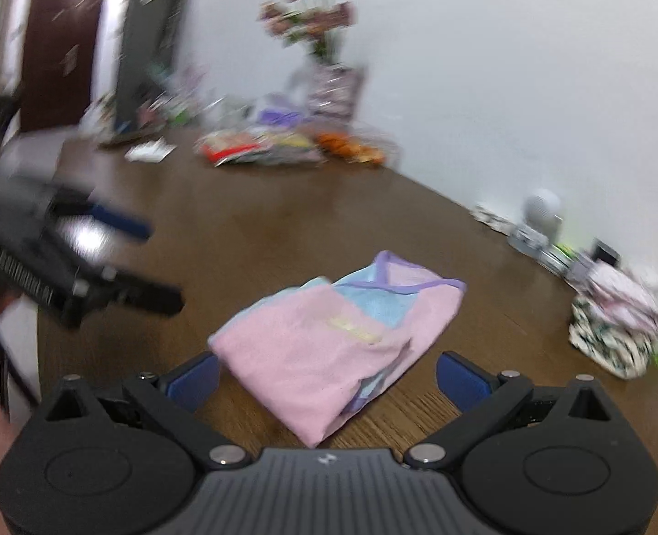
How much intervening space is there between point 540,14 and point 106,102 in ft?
12.576

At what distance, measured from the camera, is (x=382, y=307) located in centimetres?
31.9

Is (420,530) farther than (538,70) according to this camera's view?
No

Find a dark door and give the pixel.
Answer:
(59, 52)

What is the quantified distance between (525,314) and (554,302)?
101 mm

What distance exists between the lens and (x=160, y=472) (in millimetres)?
45

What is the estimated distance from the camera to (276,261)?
0.376 metres

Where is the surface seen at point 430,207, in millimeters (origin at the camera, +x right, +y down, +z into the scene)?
(206, -122, 670)

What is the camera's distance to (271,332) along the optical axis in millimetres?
232

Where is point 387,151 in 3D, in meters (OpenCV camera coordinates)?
(0.160, -0.318, 0.889)

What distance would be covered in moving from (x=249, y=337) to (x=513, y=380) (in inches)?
7.18

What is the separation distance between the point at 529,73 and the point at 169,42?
3036mm

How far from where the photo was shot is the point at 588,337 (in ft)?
1.162

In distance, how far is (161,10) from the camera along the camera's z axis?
2.103m

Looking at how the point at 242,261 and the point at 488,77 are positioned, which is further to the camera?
the point at 488,77

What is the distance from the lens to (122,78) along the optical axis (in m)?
2.245

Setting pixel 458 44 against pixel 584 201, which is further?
pixel 458 44

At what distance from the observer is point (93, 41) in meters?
2.699
